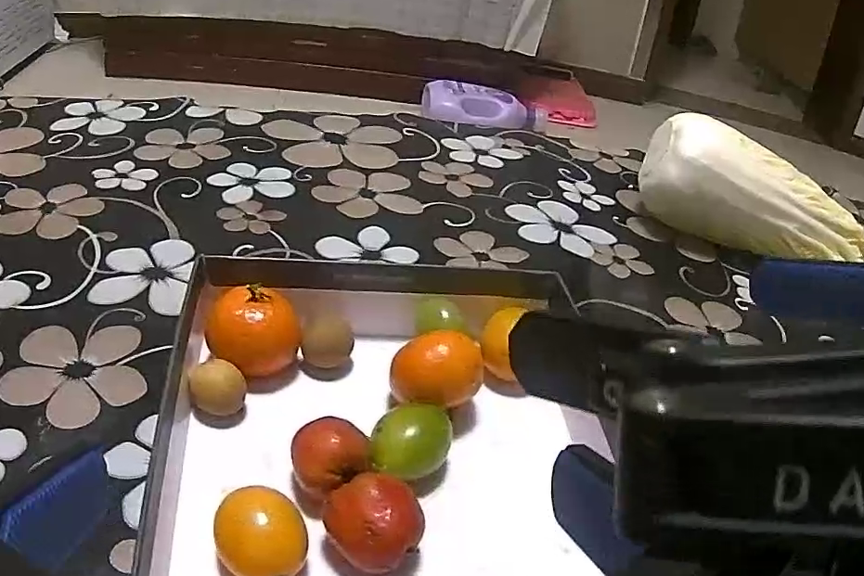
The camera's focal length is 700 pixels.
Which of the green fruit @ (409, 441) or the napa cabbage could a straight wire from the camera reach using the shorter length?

the green fruit

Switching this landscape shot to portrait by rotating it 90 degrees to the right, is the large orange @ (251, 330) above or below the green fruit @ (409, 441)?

above

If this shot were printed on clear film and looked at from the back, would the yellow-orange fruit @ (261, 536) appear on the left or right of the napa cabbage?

right

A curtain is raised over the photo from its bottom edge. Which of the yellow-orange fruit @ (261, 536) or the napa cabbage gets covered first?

the yellow-orange fruit

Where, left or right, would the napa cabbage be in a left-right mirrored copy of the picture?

left

